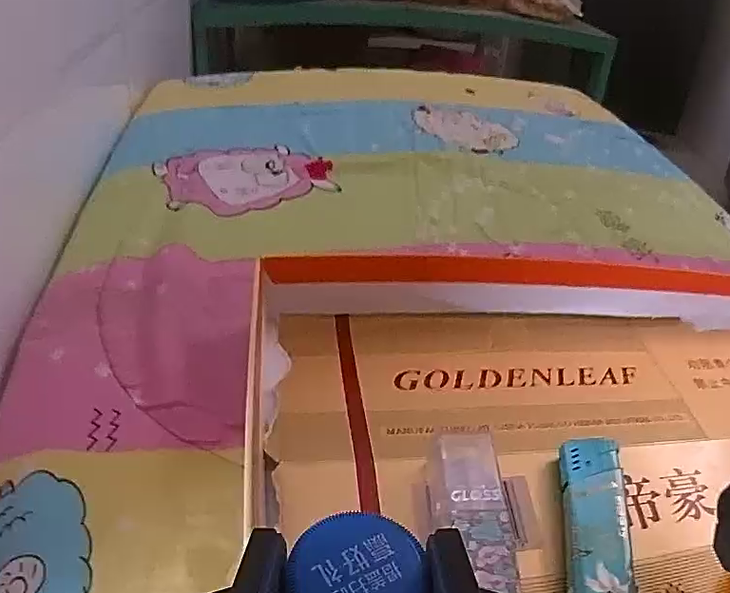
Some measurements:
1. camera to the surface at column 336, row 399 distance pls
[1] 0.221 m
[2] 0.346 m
[1] 0.221 m
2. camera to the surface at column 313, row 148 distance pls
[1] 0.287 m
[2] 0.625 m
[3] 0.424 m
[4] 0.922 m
[3] 0.424 m
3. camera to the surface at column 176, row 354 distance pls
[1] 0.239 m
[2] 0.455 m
[1] 0.239 m
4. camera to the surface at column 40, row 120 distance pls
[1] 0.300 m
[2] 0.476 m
[1] 0.300 m
